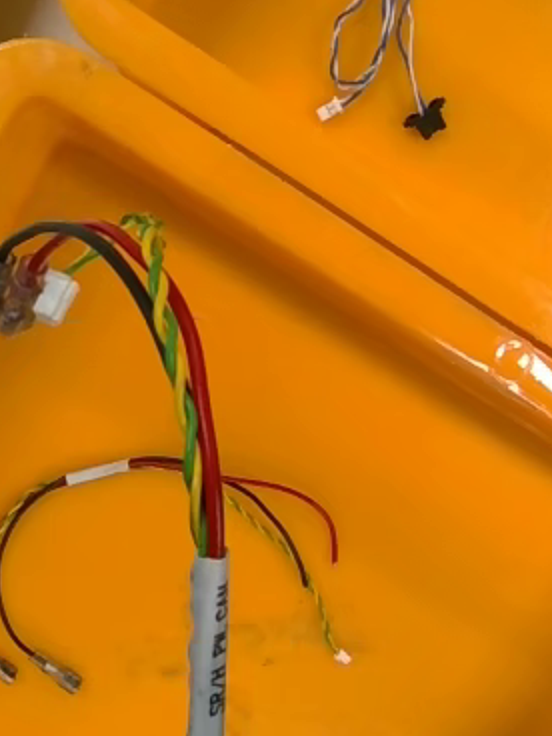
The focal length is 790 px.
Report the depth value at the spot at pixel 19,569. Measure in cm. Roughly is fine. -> approximately 29 cm
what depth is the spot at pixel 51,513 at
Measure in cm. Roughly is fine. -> approximately 29 cm
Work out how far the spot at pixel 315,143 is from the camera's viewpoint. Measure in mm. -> approximately 216 mm
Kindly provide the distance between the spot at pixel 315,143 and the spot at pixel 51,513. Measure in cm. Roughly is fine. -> approximately 17 cm
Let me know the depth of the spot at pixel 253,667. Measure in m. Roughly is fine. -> approximately 0.31 m
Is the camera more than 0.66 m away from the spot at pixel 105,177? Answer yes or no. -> no
